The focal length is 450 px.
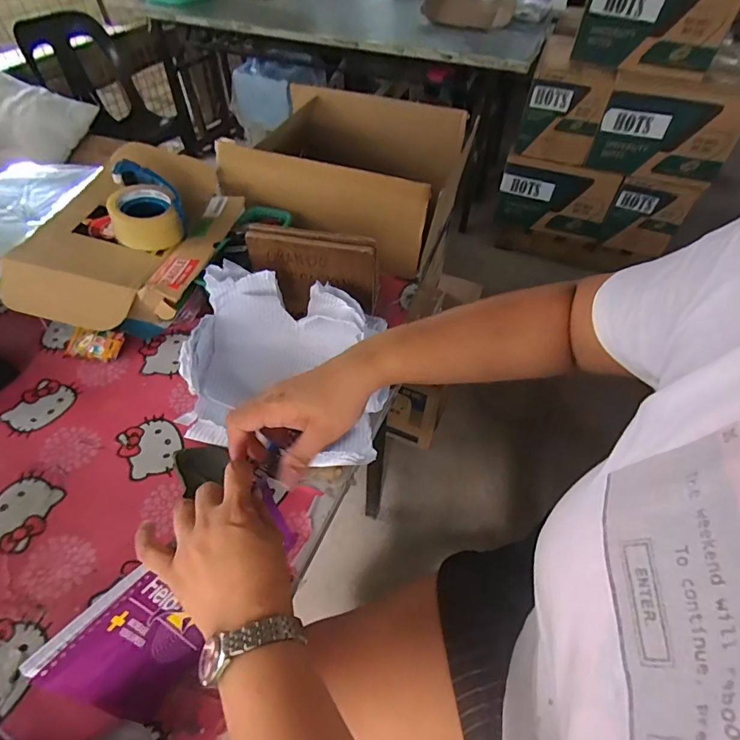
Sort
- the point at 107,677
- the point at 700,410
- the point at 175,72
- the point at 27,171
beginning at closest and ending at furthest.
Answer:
the point at 700,410 < the point at 107,677 < the point at 27,171 < the point at 175,72

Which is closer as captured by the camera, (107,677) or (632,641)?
(632,641)

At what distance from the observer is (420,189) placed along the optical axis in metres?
0.75

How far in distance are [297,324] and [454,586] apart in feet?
1.32

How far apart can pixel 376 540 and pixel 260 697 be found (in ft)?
3.14

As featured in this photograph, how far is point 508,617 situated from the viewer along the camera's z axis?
1.666 ft

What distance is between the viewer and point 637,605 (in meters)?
0.21

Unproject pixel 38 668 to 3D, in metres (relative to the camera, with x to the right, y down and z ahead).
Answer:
(-0.218, 0.197, 0.293)

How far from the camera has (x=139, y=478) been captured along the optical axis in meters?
0.53

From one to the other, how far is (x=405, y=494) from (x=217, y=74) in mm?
2325

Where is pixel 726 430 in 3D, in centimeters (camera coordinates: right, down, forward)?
(17.1, 2.9, 21.4)

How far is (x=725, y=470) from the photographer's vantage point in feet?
0.68

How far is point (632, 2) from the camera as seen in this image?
142.4 cm

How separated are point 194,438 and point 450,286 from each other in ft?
2.98

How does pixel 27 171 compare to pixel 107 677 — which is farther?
pixel 27 171

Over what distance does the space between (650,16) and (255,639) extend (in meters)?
2.03

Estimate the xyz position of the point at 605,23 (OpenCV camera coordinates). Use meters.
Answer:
(0.772, -1.138, 1.461)

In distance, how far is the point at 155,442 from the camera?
562 millimetres

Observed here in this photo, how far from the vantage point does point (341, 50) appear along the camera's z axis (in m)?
1.77

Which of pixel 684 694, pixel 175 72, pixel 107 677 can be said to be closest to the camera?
pixel 684 694

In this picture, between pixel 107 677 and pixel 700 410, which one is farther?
pixel 107 677

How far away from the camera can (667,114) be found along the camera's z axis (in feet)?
4.92

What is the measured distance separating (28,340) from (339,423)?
1.835 ft
